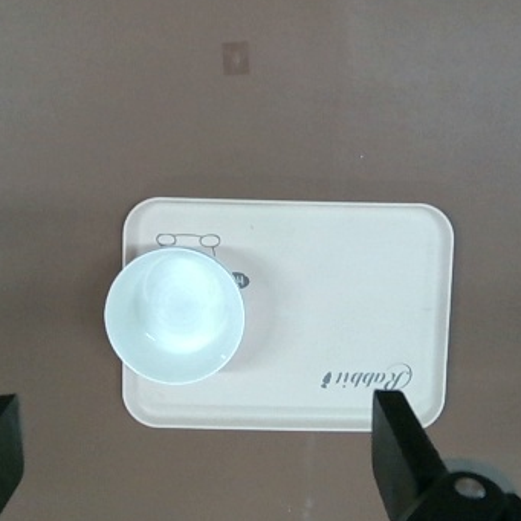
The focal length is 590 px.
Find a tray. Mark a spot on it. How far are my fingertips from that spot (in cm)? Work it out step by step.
Where the fingertips would meet: pixel (199, 403), depth ≈ 16.4 cm
Tray: pixel (343, 280), depth ≈ 55.9 cm
Forward = object depth − fingertip depth = 55.9 − 16.4 = 39.5 cm
Right of the fingertips ≈ 11.0 cm
Down from the fingertips ≈ 3.3 cm
Total distance = √(forward² + right² + down²) = √(39.5² + 11.0² + 3.3²) = 41.1 cm
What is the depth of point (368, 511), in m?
0.578
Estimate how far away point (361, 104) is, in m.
0.546
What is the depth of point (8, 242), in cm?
55.7
